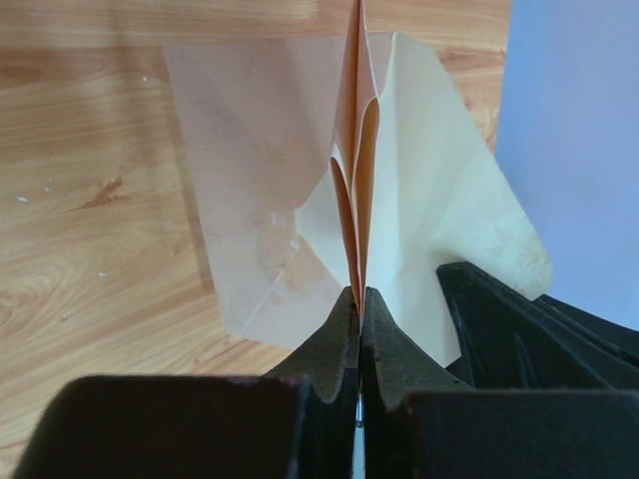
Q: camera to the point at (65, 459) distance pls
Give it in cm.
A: about 3.1 cm
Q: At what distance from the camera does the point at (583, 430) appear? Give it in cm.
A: about 2.9 cm
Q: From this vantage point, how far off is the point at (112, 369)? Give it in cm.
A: about 26.4 cm
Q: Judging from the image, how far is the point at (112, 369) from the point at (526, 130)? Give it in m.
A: about 0.592 m
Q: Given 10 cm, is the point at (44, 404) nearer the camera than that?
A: no
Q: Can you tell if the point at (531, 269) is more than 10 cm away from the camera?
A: yes
